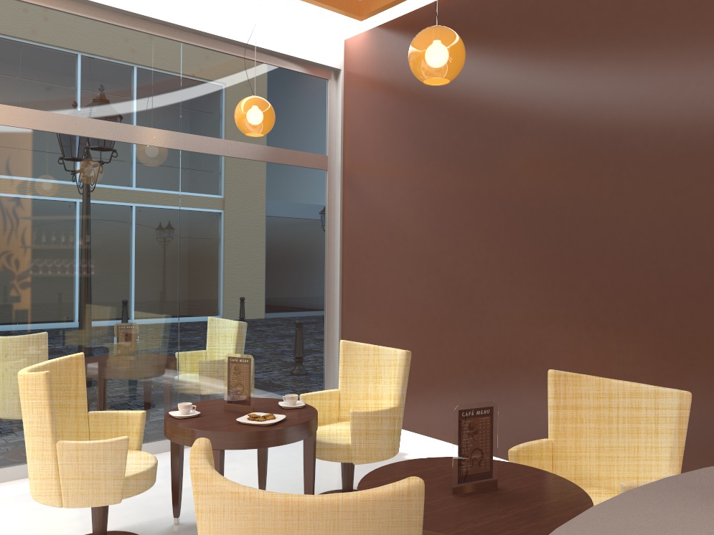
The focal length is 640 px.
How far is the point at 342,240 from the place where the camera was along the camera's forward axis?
632 centimetres

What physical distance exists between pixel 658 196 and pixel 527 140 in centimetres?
114

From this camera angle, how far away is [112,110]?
495 cm

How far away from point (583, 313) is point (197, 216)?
3.19 meters

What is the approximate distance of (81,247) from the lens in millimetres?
4803

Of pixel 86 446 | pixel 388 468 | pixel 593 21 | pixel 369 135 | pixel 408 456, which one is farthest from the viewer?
pixel 369 135

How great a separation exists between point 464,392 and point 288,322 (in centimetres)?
184

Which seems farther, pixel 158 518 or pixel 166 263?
pixel 166 263

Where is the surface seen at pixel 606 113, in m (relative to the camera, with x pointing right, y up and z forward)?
(1.60, 0.99, 4.09)

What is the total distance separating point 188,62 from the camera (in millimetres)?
5356

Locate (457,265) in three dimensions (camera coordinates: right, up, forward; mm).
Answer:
(816, 14, 5166)

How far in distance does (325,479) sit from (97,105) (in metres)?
3.29

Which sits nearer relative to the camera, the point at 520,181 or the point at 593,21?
the point at 593,21

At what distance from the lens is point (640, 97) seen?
12.7ft

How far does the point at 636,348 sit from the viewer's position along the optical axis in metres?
3.89

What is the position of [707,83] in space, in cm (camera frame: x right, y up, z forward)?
(194, 102, 352)

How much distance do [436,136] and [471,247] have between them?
1.03 m

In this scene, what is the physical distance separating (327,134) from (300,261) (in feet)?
4.28

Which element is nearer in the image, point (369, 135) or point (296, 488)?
point (296, 488)

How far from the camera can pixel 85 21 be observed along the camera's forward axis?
4820mm

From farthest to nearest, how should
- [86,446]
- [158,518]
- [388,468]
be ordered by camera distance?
1. [158,518]
2. [86,446]
3. [388,468]

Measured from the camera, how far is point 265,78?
5847 millimetres

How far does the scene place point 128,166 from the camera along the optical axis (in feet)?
16.5
